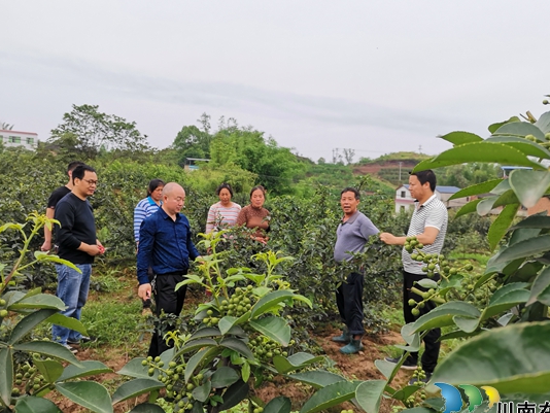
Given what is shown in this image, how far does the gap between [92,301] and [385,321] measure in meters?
3.48

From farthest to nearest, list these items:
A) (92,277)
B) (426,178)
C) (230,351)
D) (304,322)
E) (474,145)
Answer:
(92,277) → (304,322) → (426,178) → (230,351) → (474,145)

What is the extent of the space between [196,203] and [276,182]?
13.7m

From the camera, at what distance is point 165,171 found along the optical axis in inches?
610

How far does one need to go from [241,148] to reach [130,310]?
684 inches

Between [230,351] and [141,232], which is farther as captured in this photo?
[141,232]

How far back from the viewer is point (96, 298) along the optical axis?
519 centimetres

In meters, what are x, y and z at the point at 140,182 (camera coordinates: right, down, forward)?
(-3.90, -0.69, 12.04)

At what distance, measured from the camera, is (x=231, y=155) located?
20808 mm

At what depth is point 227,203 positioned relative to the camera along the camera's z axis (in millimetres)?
4529

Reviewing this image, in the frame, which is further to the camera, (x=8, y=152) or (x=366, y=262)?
(x=8, y=152)

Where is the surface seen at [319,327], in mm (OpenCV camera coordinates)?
(479, 1285, 4347)

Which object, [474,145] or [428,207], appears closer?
[474,145]

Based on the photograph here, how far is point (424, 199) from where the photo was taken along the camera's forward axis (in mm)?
3015

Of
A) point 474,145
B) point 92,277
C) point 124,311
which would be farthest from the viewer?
point 92,277

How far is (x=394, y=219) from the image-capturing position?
8417mm

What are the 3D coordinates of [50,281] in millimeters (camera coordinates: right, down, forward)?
(-2763, 929, 5154)

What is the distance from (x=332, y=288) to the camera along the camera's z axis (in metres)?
4.00

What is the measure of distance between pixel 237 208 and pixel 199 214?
2098 mm

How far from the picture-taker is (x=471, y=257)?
1027 cm

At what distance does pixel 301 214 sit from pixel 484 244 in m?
8.91

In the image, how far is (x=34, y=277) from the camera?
4997mm

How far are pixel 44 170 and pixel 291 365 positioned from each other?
12.4 m
